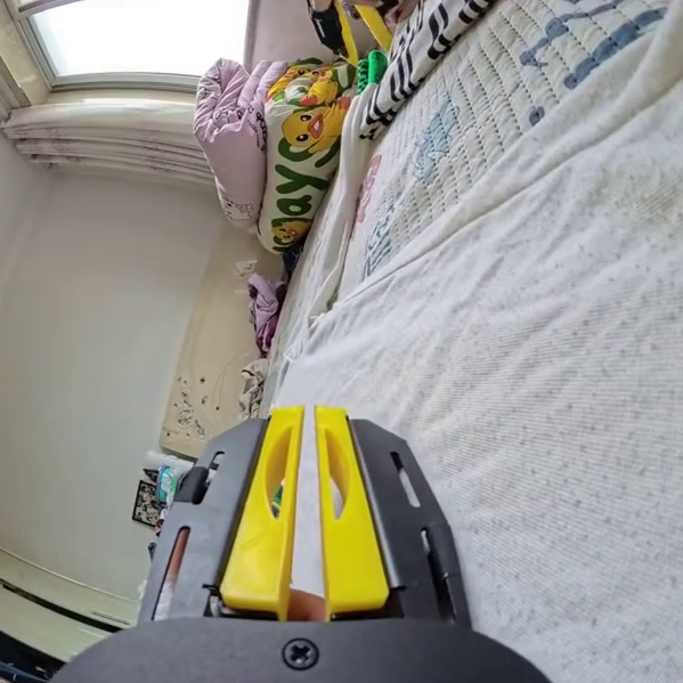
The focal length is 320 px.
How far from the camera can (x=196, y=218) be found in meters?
3.088

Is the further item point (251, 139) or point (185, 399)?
point (185, 399)

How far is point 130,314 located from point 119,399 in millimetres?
861

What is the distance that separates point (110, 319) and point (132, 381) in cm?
68.6

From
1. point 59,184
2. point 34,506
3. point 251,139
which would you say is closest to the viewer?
point 251,139

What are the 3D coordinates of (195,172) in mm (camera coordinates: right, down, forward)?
(-1309, -1648, 2651)

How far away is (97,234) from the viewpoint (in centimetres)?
276.8

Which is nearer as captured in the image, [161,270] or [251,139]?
[251,139]

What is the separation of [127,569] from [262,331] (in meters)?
2.933

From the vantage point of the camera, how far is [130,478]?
2.512 metres

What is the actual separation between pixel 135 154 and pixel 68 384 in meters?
2.352

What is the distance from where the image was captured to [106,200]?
9.309 ft

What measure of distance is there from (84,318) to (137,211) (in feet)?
4.178

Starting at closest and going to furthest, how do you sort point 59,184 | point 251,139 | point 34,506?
point 251,139 < point 34,506 < point 59,184

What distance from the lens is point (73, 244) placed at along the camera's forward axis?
2.677 m

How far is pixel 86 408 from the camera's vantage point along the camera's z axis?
98.21 inches

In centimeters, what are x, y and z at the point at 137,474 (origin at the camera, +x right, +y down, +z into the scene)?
(-200.8, 124.7, 253.8)

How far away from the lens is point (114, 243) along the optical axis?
9.226 feet

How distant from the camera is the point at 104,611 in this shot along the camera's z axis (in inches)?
71.74

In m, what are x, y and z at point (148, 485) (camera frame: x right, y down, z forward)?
(-1.875, 1.339, 2.523)

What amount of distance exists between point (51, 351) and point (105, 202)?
1.738 meters

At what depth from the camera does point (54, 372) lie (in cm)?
244.0
